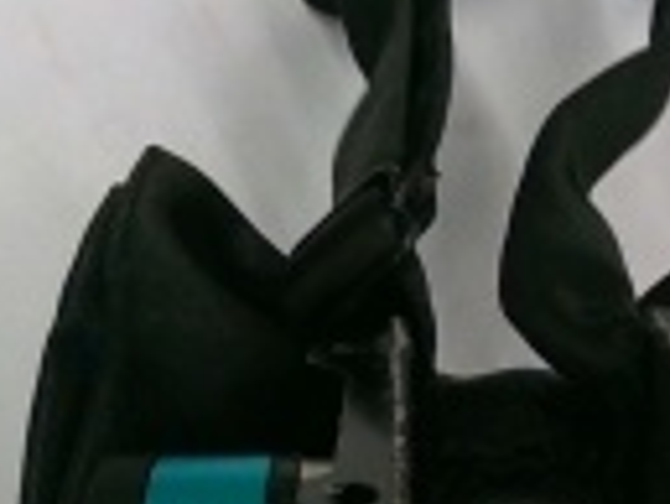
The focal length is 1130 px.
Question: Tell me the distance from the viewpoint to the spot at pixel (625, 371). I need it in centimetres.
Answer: The depth is 10.7 cm.

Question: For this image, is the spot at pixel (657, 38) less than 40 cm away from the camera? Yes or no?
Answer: yes

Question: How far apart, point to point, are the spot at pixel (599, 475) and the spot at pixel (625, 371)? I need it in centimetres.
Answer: They're about 1.1 cm apart.

